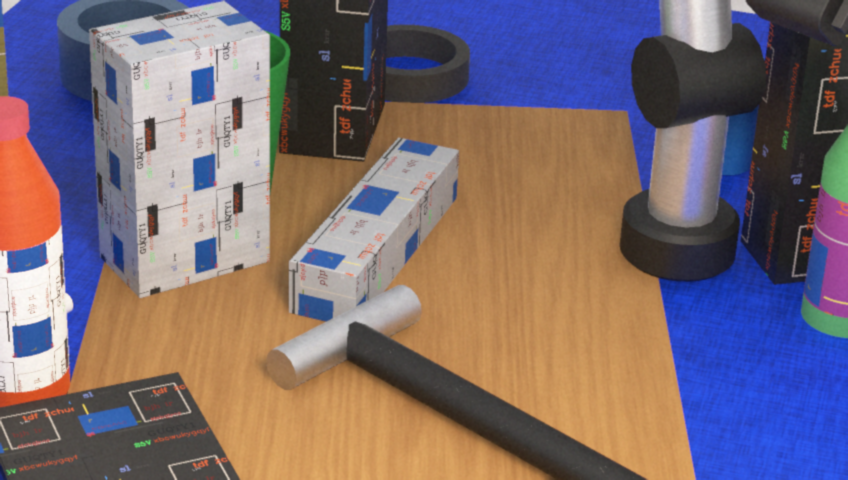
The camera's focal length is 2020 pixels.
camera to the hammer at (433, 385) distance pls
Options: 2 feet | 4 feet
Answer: 4 feet
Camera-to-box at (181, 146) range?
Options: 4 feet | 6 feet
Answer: 4 feet
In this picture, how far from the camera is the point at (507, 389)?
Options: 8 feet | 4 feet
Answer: 4 feet
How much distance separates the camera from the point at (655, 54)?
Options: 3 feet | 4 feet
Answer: 4 feet
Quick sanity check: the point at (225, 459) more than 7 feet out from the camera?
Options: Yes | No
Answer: No
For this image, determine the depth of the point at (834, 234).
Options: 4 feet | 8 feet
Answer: 4 feet
